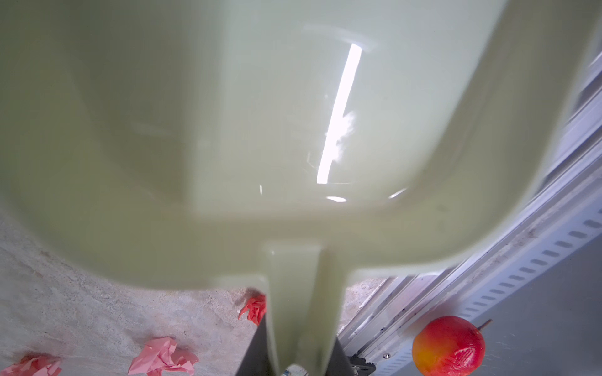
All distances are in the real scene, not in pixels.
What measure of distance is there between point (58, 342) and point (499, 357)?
59.9 cm

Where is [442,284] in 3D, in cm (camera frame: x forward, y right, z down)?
(20.5, 14.9, 7.7)

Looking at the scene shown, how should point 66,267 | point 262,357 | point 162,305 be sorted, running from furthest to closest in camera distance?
1. point 162,305
2. point 66,267
3. point 262,357

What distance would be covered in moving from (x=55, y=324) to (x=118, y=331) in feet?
0.21

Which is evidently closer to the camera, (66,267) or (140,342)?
(66,267)

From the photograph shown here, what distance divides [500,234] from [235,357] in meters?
0.33

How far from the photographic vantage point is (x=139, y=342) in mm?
264

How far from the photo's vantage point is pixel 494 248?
0.18 metres

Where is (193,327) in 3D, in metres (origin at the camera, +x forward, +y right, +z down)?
(0.247, -0.113, 0.139)

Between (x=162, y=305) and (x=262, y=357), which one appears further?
(x=162, y=305)

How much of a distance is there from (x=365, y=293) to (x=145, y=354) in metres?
0.25

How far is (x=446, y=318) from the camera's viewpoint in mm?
224

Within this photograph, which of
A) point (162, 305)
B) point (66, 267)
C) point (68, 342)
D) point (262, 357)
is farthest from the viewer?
point (68, 342)

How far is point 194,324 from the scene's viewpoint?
243 millimetres

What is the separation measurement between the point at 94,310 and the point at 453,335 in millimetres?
366

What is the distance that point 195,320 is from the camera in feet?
0.78

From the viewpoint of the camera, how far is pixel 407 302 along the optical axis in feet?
0.74

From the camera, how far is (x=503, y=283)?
20.3 centimetres

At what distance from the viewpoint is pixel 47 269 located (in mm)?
184

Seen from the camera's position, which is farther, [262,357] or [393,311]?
[393,311]

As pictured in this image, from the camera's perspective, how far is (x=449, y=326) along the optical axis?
0.21 meters

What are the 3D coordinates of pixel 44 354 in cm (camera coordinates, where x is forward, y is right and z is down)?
(28.0, -33.1, 19.3)

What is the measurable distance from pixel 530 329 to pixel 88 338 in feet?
1.78
